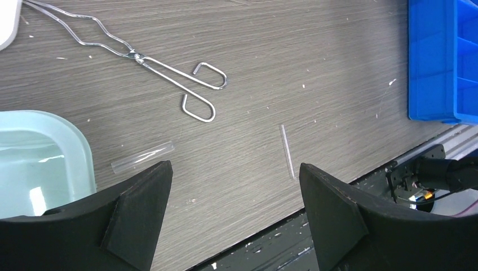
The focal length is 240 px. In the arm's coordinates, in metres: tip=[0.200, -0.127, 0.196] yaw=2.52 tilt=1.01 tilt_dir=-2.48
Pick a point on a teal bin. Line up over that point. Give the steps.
Teal bin: pixel (79, 148)
Spot straight below the gripper: (177, 160)
Error right in the image ≈ -0.087 m
Error up in the image ≈ 0.012 m
Image right, in the arm's axes = (cos(yaw), sin(yaw)) = (cos(2.52), sin(2.52)) = (-0.813, 0.582)
Image up, in the arm's axes = (-sin(yaw), cos(yaw)) = (-0.582, -0.813)
Move = error right * image right + error up * image up = -0.087 * (-0.813, 0.582) + 0.012 * (-0.582, -0.813) = (0.064, -0.060) m
Goal = tip + move = (0.200, -0.127) + (0.064, -0.060) = (0.264, -0.187) m
Distance to move = sqrt(0.064^2 + (-0.060)^2) = 0.088 m
Lined up to begin with (within 0.02 m)? 0.088 >= 0.02, so no
